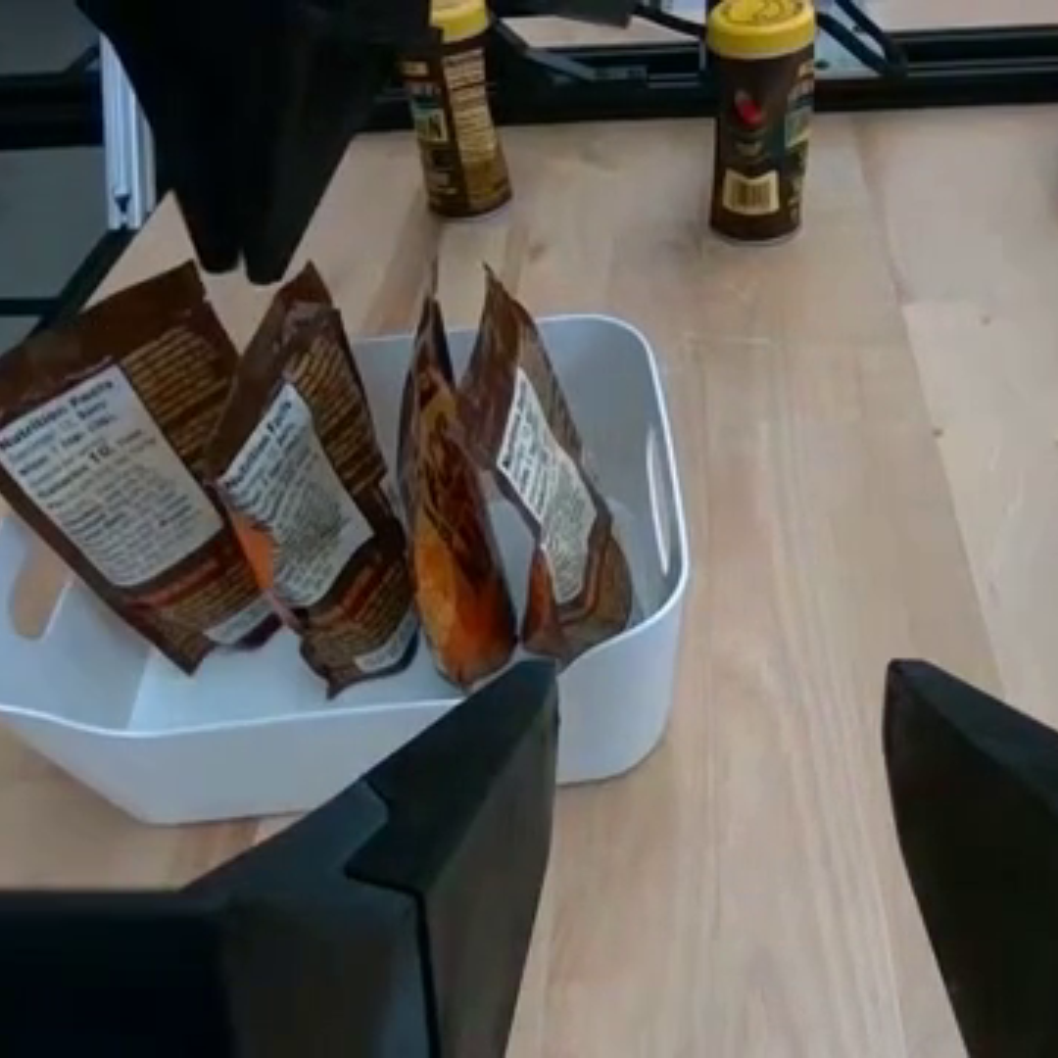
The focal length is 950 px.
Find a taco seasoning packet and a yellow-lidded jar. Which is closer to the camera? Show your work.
Taco seasoning packet: pixel (295, 471), depth ≈ 26.3 cm
Yellow-lidded jar: pixel (445, 74), depth ≈ 47.1 cm
Compare the depths: 26.3 < 47.1
Closer: taco seasoning packet
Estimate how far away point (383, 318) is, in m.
0.472
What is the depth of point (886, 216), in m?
0.509
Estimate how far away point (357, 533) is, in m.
0.295
